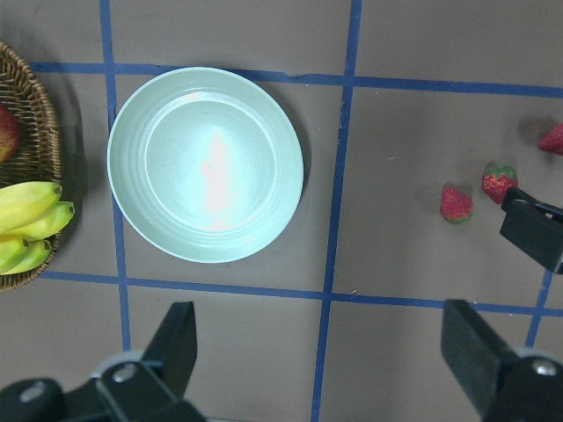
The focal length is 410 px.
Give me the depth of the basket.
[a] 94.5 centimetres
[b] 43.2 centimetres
b
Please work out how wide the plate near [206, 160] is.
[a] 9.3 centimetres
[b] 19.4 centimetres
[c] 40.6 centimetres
b
